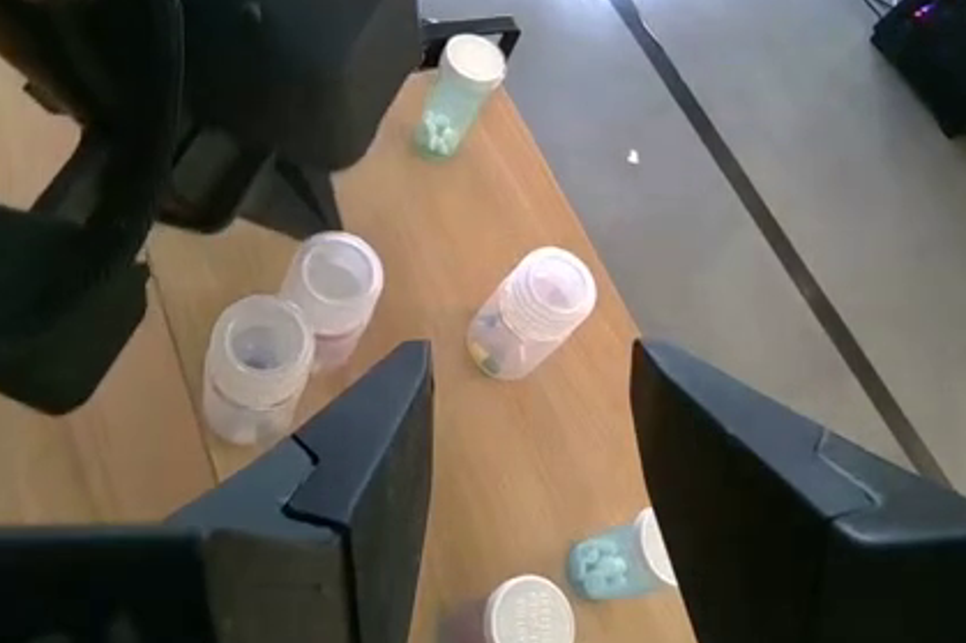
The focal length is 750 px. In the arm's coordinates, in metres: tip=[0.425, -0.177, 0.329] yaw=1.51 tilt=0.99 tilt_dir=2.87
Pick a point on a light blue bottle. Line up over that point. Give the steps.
Light blue bottle: at (621, 565)
Going straight down, the gripper lands at: (285, 636)
Offset right in the picture: about 0.092 m
Offset up in the picture: about 0.007 m
Picture right, in the arm's axes = (cos(yaw), sin(yaw)) = (cos(1.51), sin(1.51)) = (0.061, 0.998)
Picture up, in the arm's axes = (-sin(yaw), cos(yaw)) = (-0.998, 0.061)
Move = offset right * picture right + offset up * picture up = 0.092 * (0.061, 0.998) + 0.007 * (-0.998, 0.061) = (-0.001, 0.092) m
New position = tip + move = (0.425, -0.177) + (-0.001, 0.092) = (0.424, -0.085) m
Distance to move = sqrt((-0.001)^2 + 0.092^2) = 0.092 m
Lined up before moving (within 0.02 m)? 0.092 >= 0.02, so no
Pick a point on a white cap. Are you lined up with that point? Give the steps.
White cap: at (529, 609)
Going straight down, the gripper lands at: (285, 636)
Offset right in the picture: about 0.048 m
Offset up in the picture: about -0.012 m (measured in the arm's xy plane; from this camera angle, the point appears above the landing spot)
Picture right, in the arm's axes = (cos(yaw), sin(yaw)) = (cos(1.51), sin(1.51)) = (0.061, 0.998)
Picture up, in the arm's axes = (-sin(yaw), cos(yaw)) = (-0.998, 0.061)
Move = offset right * picture right + offset up * picture up = 0.048 * (0.061, 0.998) + (-0.012) * (-0.998, 0.061) = (0.015, 0.047) m
New position = tip + move = (0.425, -0.177) + (0.015, 0.047) = (0.440, -0.130) m
Distance to move = sqrt(0.015^2 + 0.047^2) = 0.049 m
Lined up (within 0.02 m)? 0.049 >= 0.02, so no
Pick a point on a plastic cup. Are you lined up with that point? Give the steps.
Plastic cup: at (333, 277)
Going straight down, the gripper lands at: (285, 636)
Offset right in the picture: about -0.019 m (measured in the arm's xy plane; from this camera angle, the point appears right of the landing spot)
Offset up in the picture: about 0.092 m
Picture right, in the arm's axes = (cos(yaw), sin(yaw)) = (cos(1.51), sin(1.51)) = (0.061, 0.998)
Picture up, in the arm's axes = (-sin(yaw), cos(yaw)) = (-0.998, 0.061)
Move = offset right * picture right + offset up * picture up = -0.019 * (0.061, 0.998) + 0.092 * (-0.998, 0.061) = (-0.093, -0.013) m
New position = tip + move = (0.425, -0.177) + (-0.093, -0.013) = (0.332, -0.190) m
Distance to move = sqrt((-0.093)^2 + (-0.013)^2) = 0.094 m
Lined up (within 0.02 m)? 0.094 >= 0.02, so no
